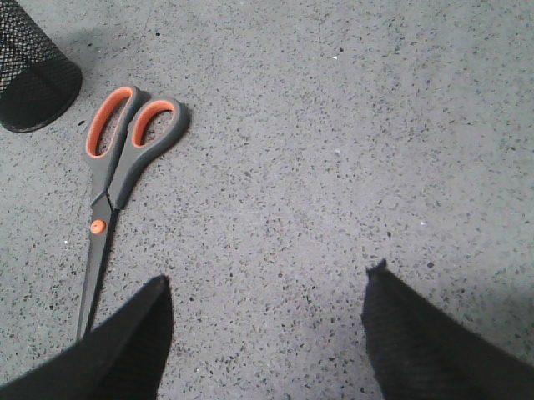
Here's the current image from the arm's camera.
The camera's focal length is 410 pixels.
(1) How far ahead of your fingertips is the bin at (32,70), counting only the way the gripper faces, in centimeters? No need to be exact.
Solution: Estimated 24 centimeters.
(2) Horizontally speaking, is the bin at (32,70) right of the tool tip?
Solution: No.
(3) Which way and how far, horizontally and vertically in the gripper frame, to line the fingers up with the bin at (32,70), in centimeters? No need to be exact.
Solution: Move the gripper 18 centimeters to the left and 5 centimeters up.
